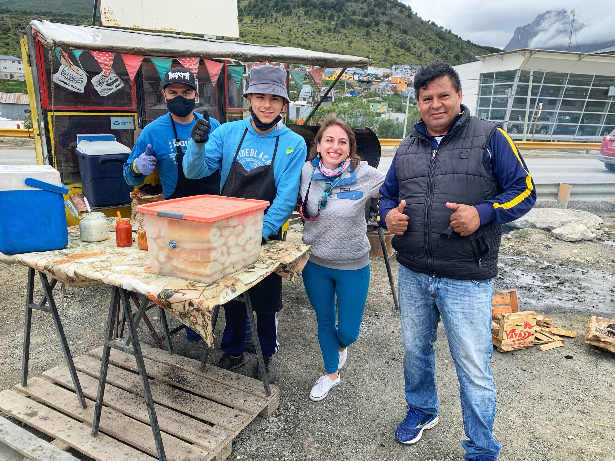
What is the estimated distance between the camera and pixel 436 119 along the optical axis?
6.36ft

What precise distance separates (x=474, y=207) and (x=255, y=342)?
1.44m

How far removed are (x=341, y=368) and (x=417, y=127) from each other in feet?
6.65

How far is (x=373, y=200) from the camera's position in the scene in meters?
3.96

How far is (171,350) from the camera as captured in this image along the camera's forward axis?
10.5 ft

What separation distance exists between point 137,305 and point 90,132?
3210 mm

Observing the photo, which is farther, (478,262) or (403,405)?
(403,405)

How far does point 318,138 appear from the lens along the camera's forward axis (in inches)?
102

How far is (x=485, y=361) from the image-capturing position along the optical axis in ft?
6.54

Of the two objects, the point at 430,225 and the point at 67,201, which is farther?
the point at 67,201

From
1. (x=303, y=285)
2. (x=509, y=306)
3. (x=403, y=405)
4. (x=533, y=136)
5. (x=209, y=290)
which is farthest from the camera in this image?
(x=533, y=136)

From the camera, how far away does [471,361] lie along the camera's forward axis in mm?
1970

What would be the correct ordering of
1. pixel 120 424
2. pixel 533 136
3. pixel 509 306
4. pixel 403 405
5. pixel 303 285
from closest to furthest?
pixel 120 424 < pixel 403 405 < pixel 509 306 < pixel 303 285 < pixel 533 136

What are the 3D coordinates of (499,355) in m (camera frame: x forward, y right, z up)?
(3.36, 1.63, -1.07)

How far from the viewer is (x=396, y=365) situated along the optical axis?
3.26 metres

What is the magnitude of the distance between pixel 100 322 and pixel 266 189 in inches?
97.6

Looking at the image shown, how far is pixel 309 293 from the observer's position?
266 centimetres

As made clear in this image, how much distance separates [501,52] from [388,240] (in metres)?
25.8

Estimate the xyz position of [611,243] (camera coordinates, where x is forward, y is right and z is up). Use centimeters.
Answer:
(643, 497, -21)

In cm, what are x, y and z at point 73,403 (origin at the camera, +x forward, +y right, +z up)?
(248, -148, -109)

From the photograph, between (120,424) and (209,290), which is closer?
(209,290)

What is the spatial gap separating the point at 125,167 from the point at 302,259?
1.73 m

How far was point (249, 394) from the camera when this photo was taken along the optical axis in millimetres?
2588
